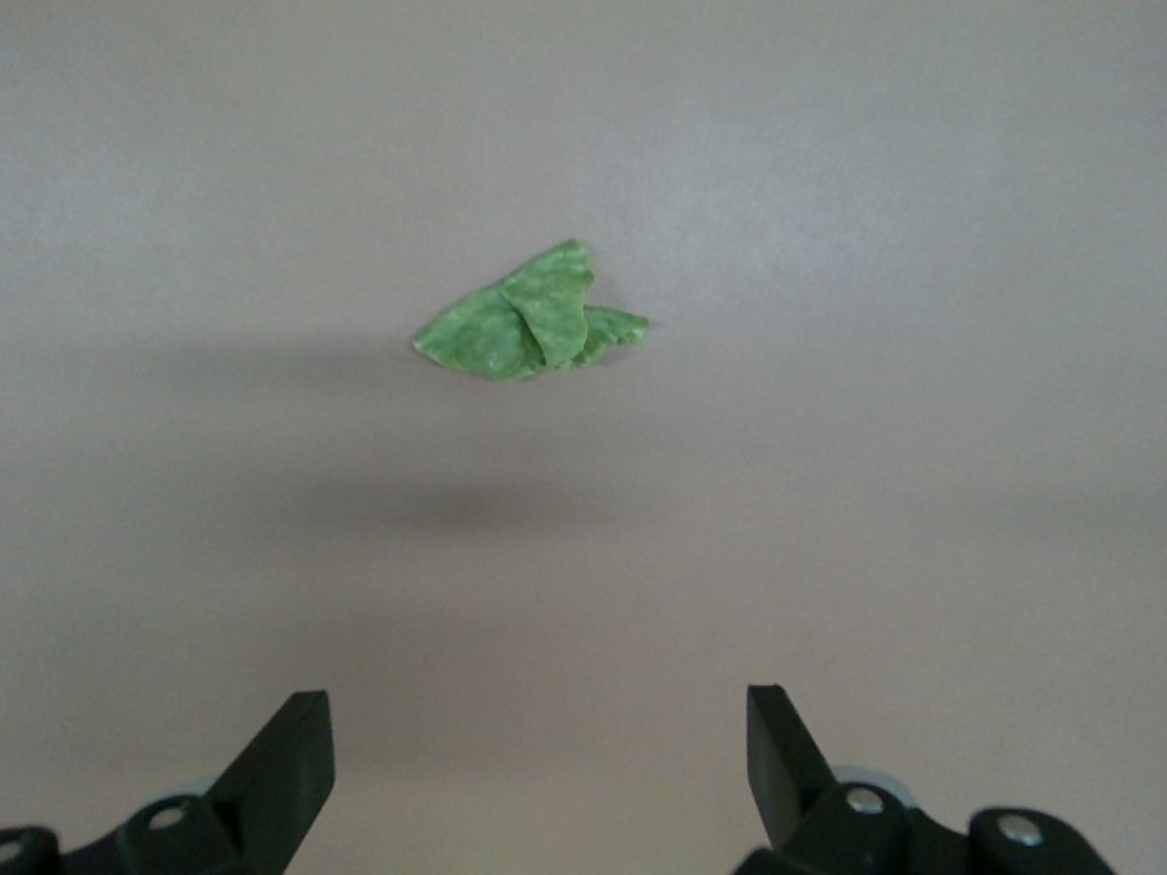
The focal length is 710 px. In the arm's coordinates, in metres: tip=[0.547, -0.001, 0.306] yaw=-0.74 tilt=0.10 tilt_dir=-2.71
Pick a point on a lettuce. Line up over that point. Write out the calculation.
Lettuce: pixel (520, 318)
Going straight down, the gripper lands at: (584, 436)
Error right in the picture ≈ -0.040 m
Error up in the picture ≈ 0.076 m
Picture right, in the arm's axes = (cos(yaw), sin(yaw)) = (cos(-0.74), sin(-0.74)) = (0.738, -0.674)
Picture up, in the arm's axes = (-sin(yaw), cos(yaw)) = (0.674, 0.738)
Move = error right × picture right + error up × picture up = -0.040 × (0.738, -0.674) + 0.076 × (0.674, 0.738) = (0.022, 0.083) m
New position = tip + move = (0.547, -0.001) + (0.022, 0.083) = (0.569, 0.082) m
Length of the move = √(0.022² + 0.083²) = 0.086 m
Lined up before the move (within 0.02 m)? 0.086 ≥ 0.02, so no
